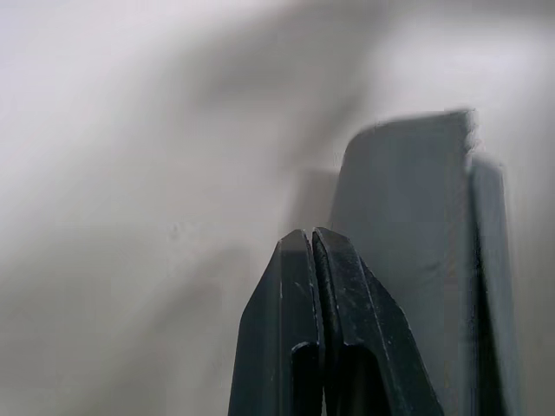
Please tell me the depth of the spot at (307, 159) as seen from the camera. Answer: 6.5 in.
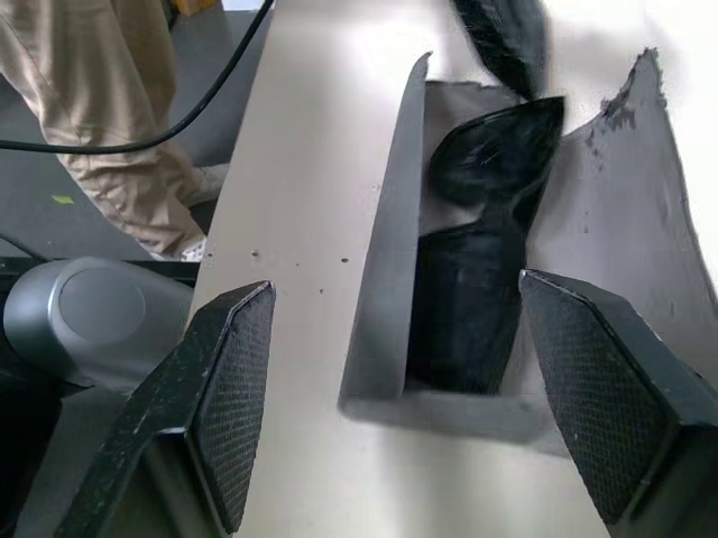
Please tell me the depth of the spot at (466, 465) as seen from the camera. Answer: 5.4 in.
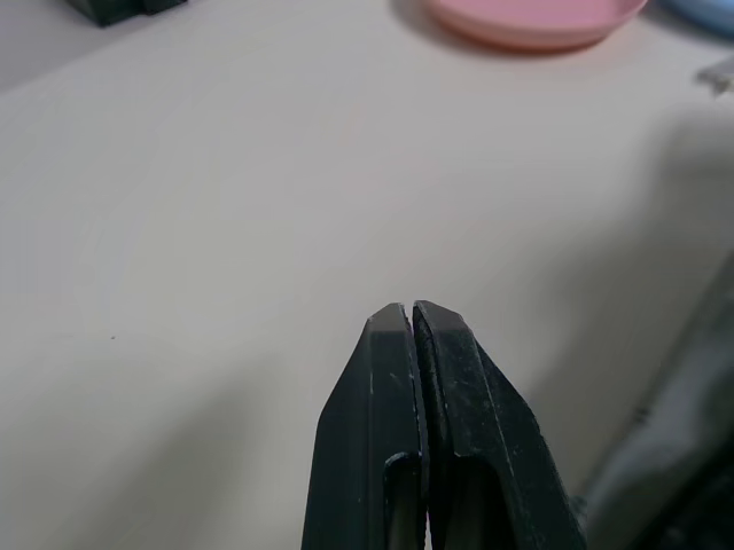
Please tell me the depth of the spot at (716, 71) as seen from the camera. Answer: 12.5 in.
